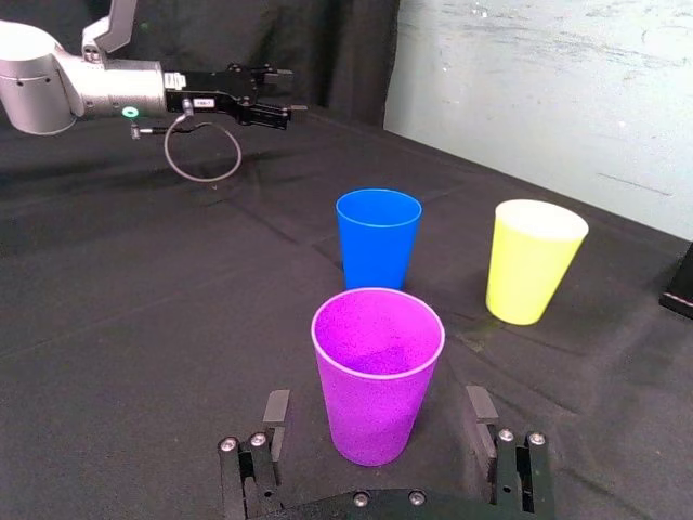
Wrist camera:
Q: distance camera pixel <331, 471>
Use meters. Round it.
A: 0.23 m
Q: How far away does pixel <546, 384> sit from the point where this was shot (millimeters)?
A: 284 mm
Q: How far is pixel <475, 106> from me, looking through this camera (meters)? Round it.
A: 0.91 m
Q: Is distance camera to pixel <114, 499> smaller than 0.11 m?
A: No
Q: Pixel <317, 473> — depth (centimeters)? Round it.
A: 23 cm
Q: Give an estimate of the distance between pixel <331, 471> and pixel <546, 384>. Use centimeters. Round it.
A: 16 cm
